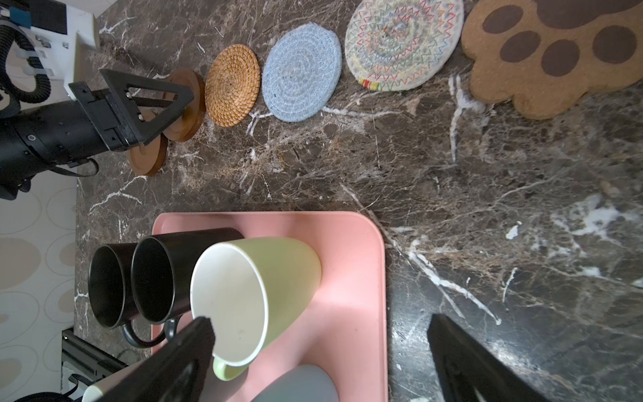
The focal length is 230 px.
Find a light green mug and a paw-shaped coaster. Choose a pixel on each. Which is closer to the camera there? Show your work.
Light green mug: at (246, 292), depth ≈ 21.3 cm
Paw-shaped coaster: at (552, 51), depth ≈ 16.3 cm
Comparison: 16.3 < 21.3
Closer to the camera: paw-shaped coaster
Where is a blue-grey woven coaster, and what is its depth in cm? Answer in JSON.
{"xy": [302, 69], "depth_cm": 26.0}
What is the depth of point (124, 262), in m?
0.243
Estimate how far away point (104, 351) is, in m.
0.475
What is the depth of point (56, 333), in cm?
56.5
